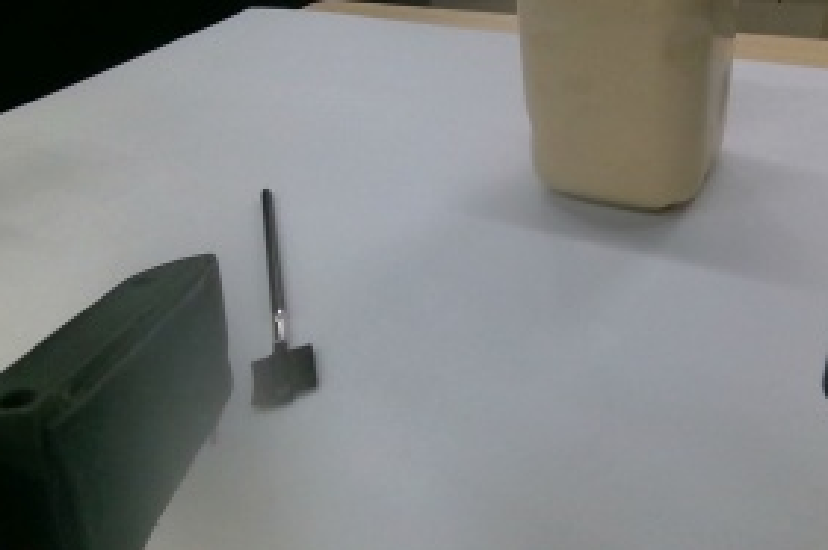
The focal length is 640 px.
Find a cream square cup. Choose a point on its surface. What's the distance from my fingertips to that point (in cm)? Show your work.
Where the fingertips would meet: pixel (519, 284), depth ≈ 11.2 cm
Cream square cup: pixel (628, 31), depth ≈ 25.0 cm
Ahead = object depth - fingertip depth = 25.0 - 11.2 = 13.8 cm
Right of the fingertips ≈ 5.4 cm
Down from the fingertips ≈ -8.9 cm
Total distance = √(ahead² + right² + down²) = √(13.8² + 5.4² + (-8.9)²) = 17.3 cm
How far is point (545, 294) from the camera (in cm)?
26.8
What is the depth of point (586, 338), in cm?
24.5
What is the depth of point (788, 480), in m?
0.188
